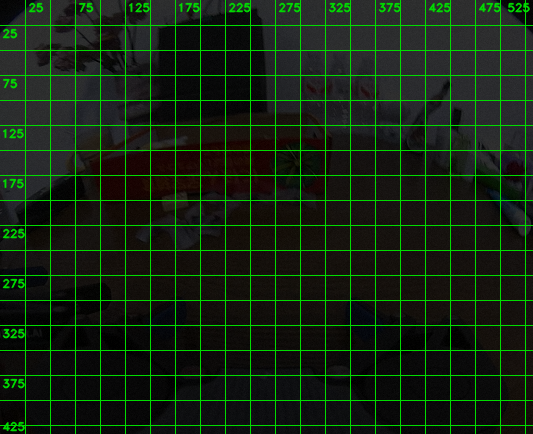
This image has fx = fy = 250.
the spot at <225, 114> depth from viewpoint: 515 millimetres
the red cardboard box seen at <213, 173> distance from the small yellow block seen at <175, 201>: 56 millimetres
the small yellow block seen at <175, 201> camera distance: 276 millimetres
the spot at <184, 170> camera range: 279 millimetres
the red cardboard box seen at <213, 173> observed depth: 282 millimetres
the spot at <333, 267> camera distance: 192 millimetres
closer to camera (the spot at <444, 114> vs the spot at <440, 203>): the spot at <440, 203>
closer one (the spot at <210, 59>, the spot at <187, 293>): the spot at <187, 293>
